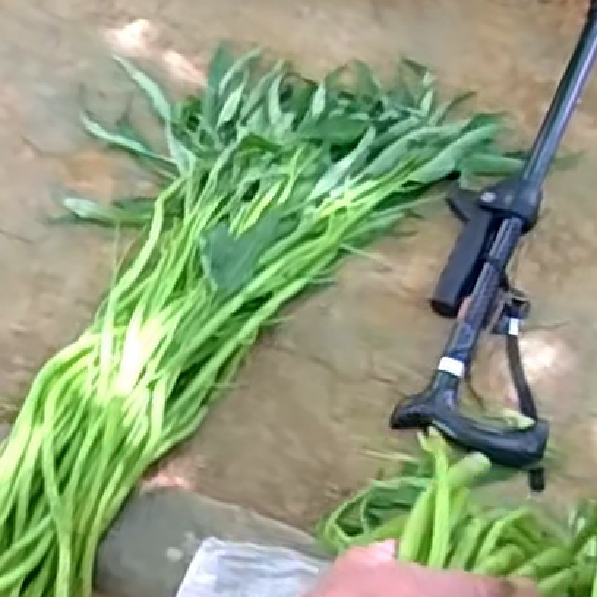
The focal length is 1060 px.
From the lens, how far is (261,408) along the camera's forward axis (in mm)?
855

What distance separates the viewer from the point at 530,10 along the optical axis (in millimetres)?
1114

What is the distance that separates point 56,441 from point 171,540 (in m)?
0.106

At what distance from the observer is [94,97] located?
107.2 centimetres

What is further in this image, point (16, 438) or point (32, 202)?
point (32, 202)

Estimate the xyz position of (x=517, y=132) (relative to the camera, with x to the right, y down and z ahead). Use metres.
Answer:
(0.208, -0.158, 1.004)

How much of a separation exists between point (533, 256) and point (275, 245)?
0.227 meters

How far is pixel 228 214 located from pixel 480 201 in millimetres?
217

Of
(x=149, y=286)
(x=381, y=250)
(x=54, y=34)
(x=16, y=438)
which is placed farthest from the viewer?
(x=54, y=34)

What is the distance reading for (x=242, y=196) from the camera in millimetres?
911

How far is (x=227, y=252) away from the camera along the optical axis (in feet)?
2.800

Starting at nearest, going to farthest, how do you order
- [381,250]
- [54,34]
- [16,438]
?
1. [16,438]
2. [381,250]
3. [54,34]

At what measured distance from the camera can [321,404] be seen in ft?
2.811

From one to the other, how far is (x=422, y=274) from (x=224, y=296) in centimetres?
19.7

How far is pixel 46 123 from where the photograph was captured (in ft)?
3.451

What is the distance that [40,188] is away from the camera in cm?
100.1

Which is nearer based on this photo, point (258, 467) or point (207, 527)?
point (207, 527)

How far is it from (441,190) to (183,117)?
255 millimetres

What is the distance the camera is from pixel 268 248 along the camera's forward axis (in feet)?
2.836

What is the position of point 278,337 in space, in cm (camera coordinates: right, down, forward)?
(-1.6, 3.2, 87.3)

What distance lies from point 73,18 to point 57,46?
0.046 m

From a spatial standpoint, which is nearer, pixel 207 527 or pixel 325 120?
pixel 207 527

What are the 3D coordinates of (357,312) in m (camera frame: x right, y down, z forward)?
(0.050, 0.012, 0.885)
